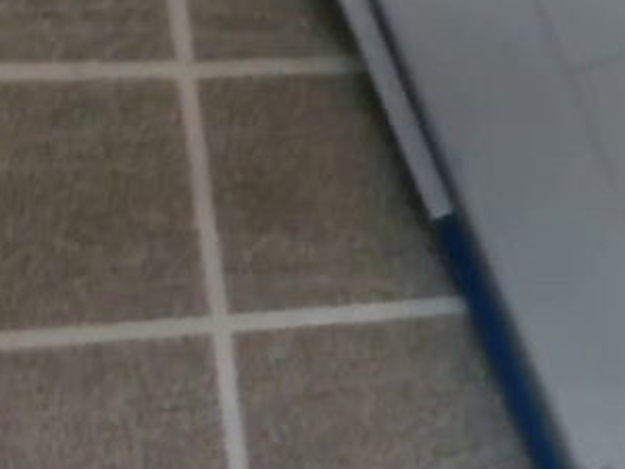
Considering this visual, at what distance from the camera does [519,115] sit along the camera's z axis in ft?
0.623

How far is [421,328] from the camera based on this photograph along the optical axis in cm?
19.0

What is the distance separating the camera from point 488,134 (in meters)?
0.190

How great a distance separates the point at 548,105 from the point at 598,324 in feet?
0.111

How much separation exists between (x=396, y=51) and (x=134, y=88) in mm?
41

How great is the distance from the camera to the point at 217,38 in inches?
7.72

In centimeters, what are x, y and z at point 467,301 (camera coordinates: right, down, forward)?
(2.4, 1.0, 19.2)

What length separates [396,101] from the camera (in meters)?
0.195

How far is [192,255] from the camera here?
0.606 ft

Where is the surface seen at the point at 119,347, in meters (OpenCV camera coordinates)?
(-0.028, 0.016, 0.178)

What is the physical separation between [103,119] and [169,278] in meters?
0.026

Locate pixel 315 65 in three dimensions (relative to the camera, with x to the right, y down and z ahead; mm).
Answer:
(0, -27, 198)

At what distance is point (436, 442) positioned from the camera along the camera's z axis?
0.607ft

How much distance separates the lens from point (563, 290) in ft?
0.608

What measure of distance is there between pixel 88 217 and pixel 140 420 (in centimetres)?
3.1

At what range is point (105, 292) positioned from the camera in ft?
0.590

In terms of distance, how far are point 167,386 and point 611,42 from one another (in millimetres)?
84

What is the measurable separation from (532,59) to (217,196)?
0.052 metres
